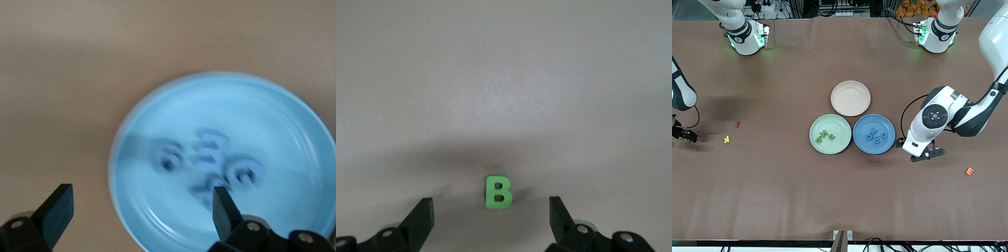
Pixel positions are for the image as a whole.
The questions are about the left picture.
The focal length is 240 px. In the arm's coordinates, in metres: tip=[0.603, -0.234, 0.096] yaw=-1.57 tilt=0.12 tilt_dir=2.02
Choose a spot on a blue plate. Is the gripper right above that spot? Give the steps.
Blue plate: at (303, 141)
Spot straight below the gripper: (157, 157)
Offset right in the picture ≈ 0.140 m
Offset up in the picture ≈ 0.018 m
Picture right, in the arm's axes = (cos(yaw), sin(yaw)) = (cos(-1.57), sin(-1.57)) = (0.001, -1.000)
Picture up, in the arm's axes = (-sin(yaw), cos(yaw)) = (1.000, 0.001)
Move = offset right · picture right + offset up · picture up = 0.140 · (0.001, -1.000) + 0.018 · (1.000, 0.001) = (0.018, -0.140) m
New position = tip + move = (0.603, -0.234) + (0.018, -0.140) = (0.621, -0.374) m
Distance to move = √(0.018² + (-0.140)²) = 0.141 m
Lined up (within 0.02 m)? 0.141 ≥ 0.02, so no
